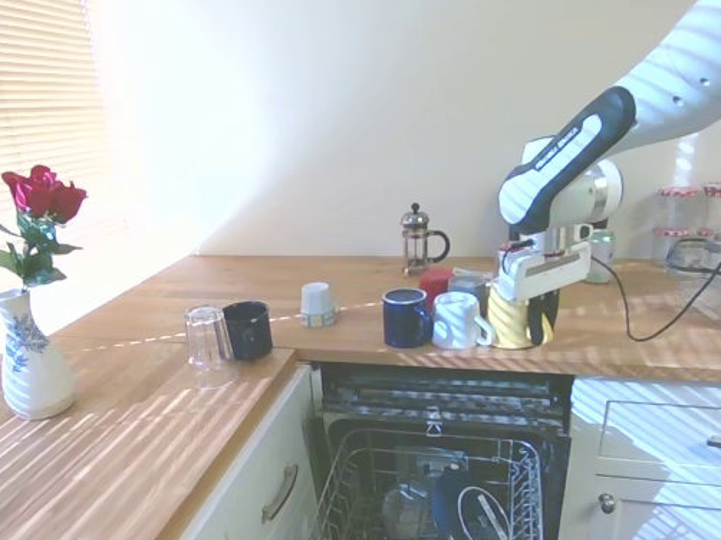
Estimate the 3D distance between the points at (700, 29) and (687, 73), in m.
0.041
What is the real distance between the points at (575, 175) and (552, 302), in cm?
32.1
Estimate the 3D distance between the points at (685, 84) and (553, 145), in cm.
16.2
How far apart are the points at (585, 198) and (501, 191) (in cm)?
11.3
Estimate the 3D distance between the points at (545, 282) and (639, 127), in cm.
35.4
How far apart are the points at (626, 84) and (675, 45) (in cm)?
6.5
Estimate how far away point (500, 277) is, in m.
0.935
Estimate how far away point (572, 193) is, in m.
0.789
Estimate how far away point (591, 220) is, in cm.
82.9
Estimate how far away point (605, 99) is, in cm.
64.7
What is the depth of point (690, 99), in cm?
59.4
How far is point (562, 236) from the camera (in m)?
0.912
